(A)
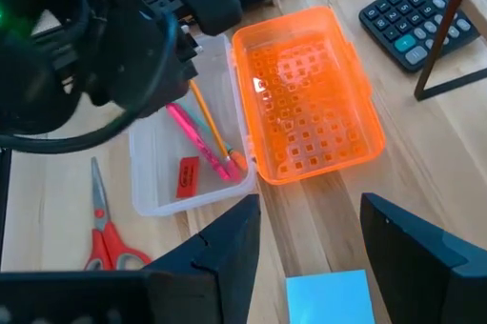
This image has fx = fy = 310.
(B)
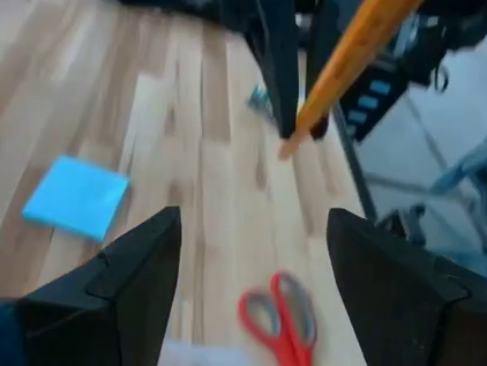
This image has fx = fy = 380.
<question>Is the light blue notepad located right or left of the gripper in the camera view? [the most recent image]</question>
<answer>left</answer>
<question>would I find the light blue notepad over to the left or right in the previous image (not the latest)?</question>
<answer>right</answer>
